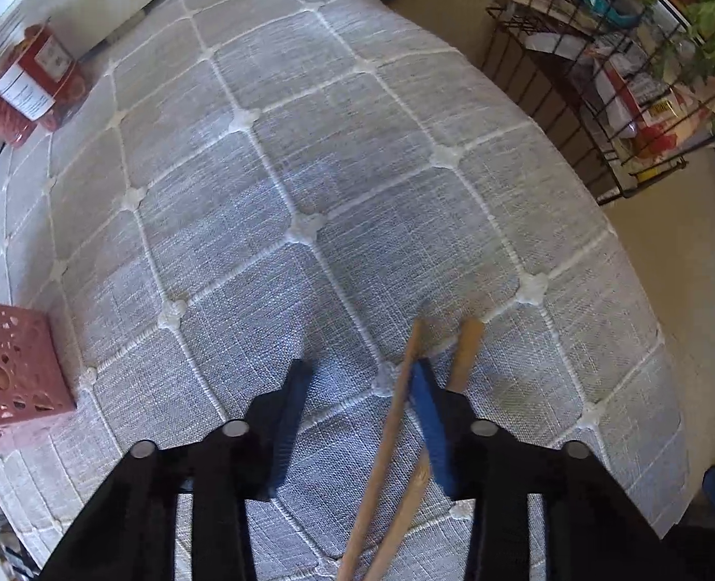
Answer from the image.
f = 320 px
The spot at pixel <501, 73> closer than the grey-blue checked tablecloth @ <280, 181>? (Y/N)
N
Calculate the distance from the grey-blue checked tablecloth @ <280, 181> to the spot at pixel <370, 43>. A rough figure will do. Reply in plain English.
The grey-blue checked tablecloth @ <280, 181> and the spot at pixel <370, 43> sit about 10 cm from each other.
Tell me the distance from the viewpoint to the spot at pixel <370, 43>. A rough figure will do. Reply in plain English.
Looking through the camera, the spot at pixel <370, 43> is about 14 cm away.
need distance the spot at pixel <542, 426> to the spot at pixel <198, 401>
A rough figure will do. Reply in plain English.
The straight-line distance between the spot at pixel <542, 426> and the spot at pixel <198, 401> is 15 cm.
